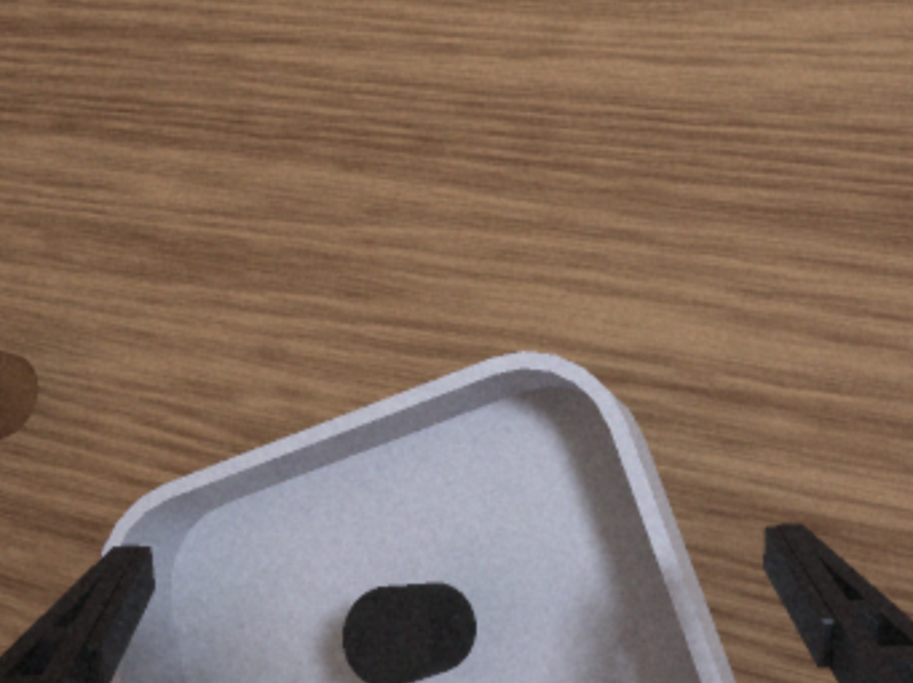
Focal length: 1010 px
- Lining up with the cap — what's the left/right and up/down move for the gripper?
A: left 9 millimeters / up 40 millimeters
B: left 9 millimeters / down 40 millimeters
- B: left 9 millimeters / down 40 millimeters
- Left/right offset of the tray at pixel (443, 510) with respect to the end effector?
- left 3 millimeters
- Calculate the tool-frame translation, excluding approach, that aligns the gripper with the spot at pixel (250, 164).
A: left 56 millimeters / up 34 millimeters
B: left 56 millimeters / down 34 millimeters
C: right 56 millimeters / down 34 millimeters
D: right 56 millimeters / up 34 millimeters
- A: left 56 millimeters / up 34 millimeters
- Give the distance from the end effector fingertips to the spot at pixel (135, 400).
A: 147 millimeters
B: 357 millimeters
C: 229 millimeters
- A: 147 millimeters
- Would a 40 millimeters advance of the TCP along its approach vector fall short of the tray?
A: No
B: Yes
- B: Yes
